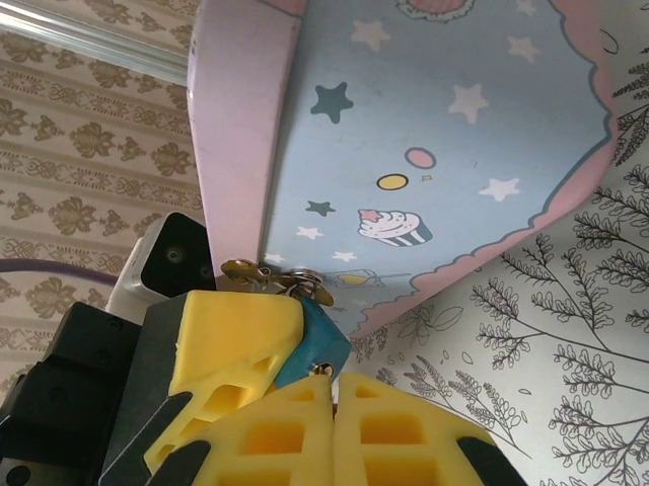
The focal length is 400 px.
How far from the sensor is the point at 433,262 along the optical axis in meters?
0.110

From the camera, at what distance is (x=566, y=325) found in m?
0.124

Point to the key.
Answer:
(325, 371)

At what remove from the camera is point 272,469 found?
0.059 m

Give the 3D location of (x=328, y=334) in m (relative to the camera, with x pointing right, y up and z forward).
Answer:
(0.000, -0.026, 0.110)

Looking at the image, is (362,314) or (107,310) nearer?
(362,314)

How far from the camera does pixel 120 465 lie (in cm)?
10.5

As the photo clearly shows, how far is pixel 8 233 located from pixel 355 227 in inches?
29.67

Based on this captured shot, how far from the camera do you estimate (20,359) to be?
620 mm

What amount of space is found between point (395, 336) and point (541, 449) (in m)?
0.094

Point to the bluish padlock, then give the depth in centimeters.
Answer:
(316, 344), 10.9 centimeters

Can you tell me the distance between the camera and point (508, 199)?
8.2 centimetres

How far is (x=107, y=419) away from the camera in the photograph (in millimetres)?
133

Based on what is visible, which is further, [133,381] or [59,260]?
[59,260]

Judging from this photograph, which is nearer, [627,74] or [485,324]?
[627,74]

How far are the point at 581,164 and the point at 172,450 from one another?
121mm

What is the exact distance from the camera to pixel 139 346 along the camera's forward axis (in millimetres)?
136

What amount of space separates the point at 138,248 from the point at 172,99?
0.674 meters

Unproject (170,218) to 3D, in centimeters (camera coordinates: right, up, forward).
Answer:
(-7.5, 1.2, 18.8)
